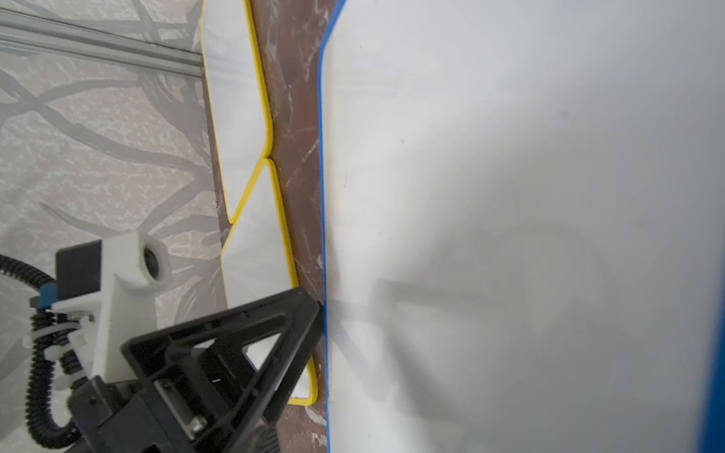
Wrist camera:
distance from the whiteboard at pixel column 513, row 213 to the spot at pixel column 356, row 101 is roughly 108mm
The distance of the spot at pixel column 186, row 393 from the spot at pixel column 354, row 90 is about 160mm.
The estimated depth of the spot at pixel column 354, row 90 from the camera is 183mm.
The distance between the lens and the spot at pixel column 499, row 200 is 110mm.
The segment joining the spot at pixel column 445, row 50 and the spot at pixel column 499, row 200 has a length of 55mm.
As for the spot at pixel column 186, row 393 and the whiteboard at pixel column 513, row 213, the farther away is the spot at pixel column 186, row 393.
